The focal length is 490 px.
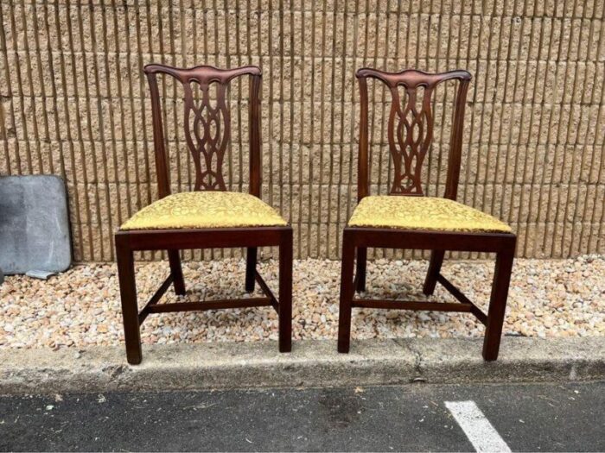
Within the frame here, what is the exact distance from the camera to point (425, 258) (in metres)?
2.95

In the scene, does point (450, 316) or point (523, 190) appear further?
point (523, 190)

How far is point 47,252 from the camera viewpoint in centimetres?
272

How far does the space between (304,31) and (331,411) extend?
1855 mm

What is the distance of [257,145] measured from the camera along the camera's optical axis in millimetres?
2199

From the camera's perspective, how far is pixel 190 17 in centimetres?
251

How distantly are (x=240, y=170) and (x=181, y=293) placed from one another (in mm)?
751

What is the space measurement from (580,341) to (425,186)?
44.1 inches

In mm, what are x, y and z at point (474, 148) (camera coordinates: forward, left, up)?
(2764, -964, 435)

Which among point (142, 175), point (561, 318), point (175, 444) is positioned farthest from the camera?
point (142, 175)

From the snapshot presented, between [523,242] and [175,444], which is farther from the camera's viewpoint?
[523,242]

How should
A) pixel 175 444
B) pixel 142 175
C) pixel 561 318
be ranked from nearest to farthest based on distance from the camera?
pixel 175 444, pixel 561 318, pixel 142 175

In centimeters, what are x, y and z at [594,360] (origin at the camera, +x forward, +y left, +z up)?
(193, -114, -52)

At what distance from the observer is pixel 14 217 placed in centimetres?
268

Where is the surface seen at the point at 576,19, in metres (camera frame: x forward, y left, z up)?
(2.62, -1.46, 1.10)

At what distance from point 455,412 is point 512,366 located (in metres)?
0.36

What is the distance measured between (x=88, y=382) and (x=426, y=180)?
1.96 m

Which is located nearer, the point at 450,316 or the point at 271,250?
the point at 450,316

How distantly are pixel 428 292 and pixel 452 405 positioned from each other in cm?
77

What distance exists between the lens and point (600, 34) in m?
2.65

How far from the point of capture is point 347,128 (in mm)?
2697

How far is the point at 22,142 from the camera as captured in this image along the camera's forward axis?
2.60m

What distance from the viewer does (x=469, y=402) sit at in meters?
1.80
